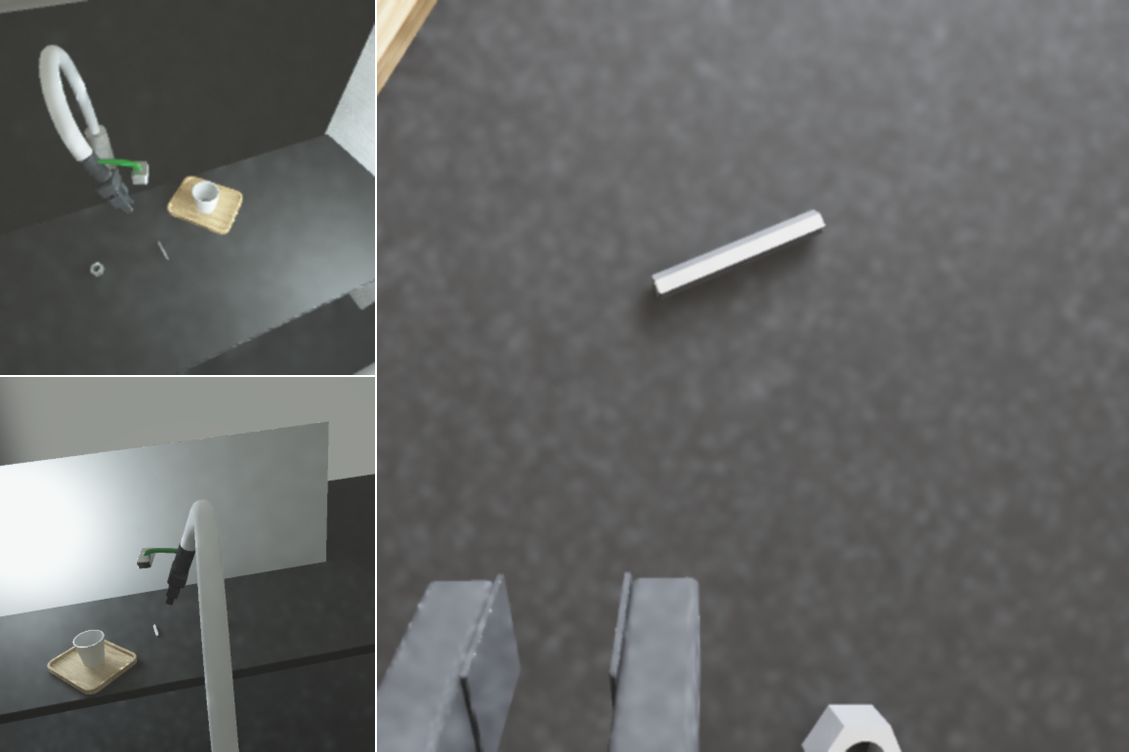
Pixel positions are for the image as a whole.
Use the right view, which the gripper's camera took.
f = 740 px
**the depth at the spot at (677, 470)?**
27.3 cm

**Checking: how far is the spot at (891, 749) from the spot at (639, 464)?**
14.5 cm

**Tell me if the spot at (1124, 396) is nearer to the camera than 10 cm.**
No

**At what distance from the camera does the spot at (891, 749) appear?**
28.3 cm

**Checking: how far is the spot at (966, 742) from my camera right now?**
31.1 cm

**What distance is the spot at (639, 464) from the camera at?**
27.0 cm

